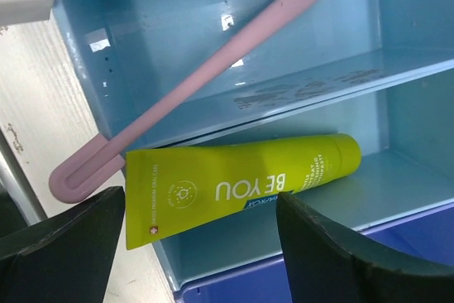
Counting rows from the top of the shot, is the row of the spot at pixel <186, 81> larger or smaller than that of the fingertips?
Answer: smaller
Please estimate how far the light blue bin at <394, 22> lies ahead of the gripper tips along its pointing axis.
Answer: roughly 4.0 inches
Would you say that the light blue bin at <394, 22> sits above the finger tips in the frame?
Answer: yes
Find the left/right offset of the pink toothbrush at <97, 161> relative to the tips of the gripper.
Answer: 1.5 inches left
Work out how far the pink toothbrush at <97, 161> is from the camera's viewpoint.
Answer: roughly 4.9 inches
